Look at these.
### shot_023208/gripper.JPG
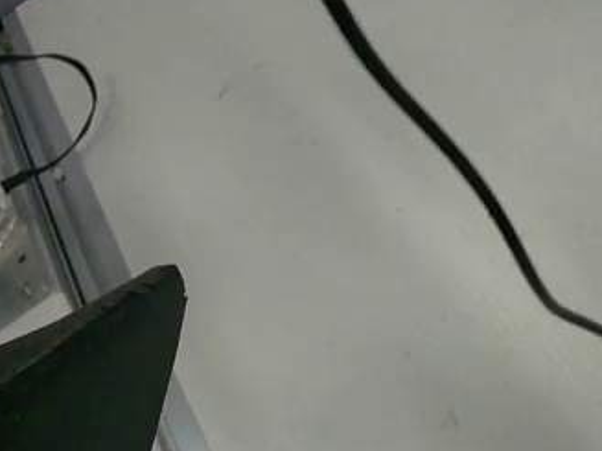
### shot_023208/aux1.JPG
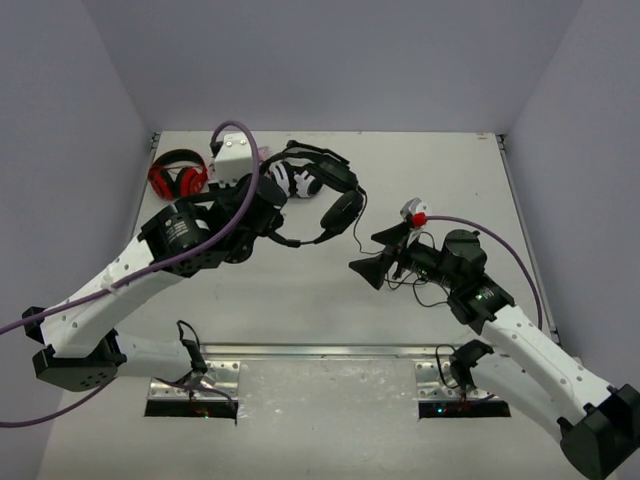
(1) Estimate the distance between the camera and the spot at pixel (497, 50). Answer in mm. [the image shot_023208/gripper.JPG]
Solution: approximately 464 mm
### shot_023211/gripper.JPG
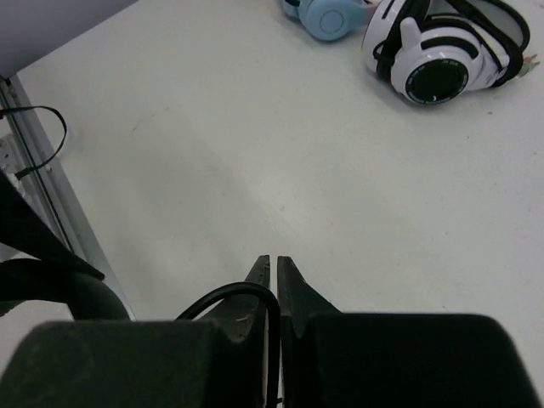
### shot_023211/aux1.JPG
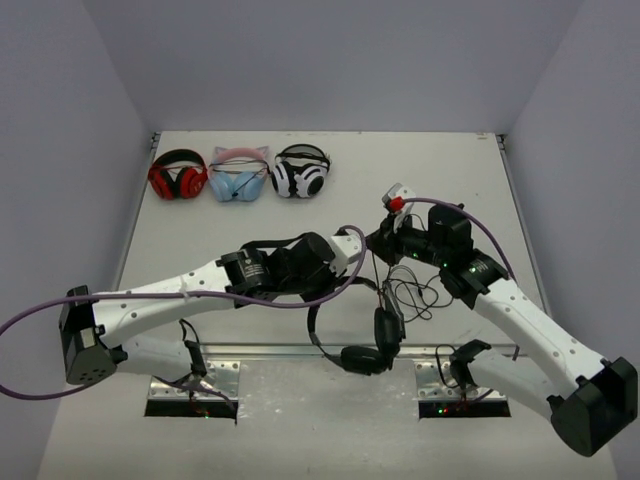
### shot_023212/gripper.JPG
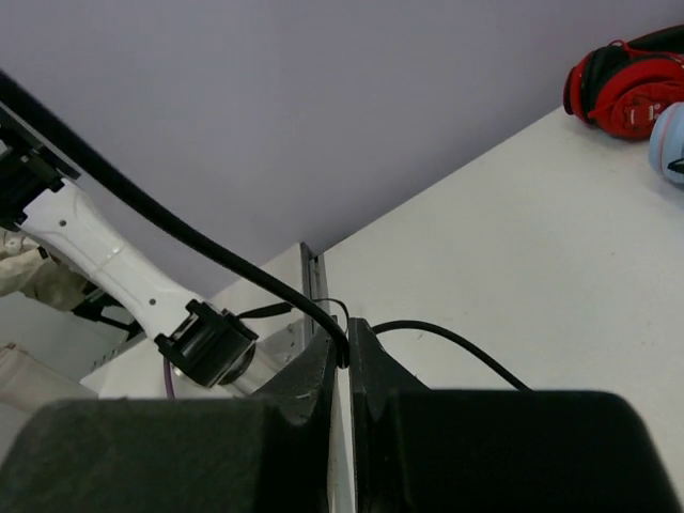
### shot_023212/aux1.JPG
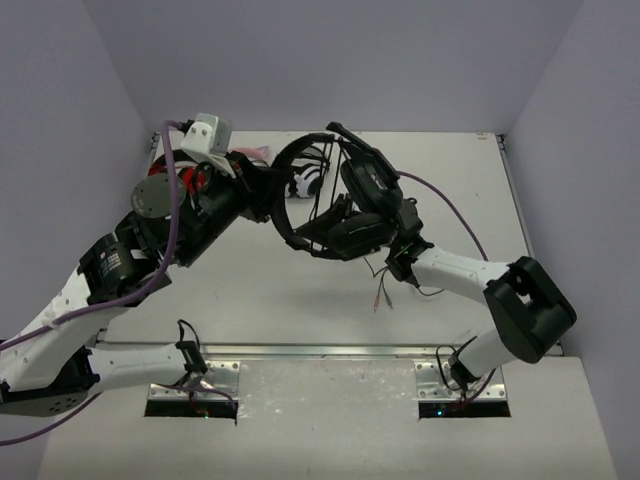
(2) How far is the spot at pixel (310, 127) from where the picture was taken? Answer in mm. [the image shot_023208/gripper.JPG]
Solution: approximately 492 mm
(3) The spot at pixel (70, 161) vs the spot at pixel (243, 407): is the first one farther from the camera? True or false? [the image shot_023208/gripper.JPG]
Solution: true
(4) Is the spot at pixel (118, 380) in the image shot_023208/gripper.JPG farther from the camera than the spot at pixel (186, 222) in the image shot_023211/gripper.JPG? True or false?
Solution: false
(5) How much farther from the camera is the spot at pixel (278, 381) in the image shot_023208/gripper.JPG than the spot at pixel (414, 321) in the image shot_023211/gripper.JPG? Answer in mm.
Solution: 376 mm
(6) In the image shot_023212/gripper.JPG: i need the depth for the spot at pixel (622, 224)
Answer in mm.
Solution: approximately 418 mm
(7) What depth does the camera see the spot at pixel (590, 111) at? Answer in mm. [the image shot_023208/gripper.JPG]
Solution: approximately 415 mm
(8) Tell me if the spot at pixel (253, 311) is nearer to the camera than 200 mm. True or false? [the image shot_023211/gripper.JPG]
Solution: true
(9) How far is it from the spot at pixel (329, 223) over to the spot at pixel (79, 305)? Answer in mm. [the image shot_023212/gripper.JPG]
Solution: approximately 1320 mm
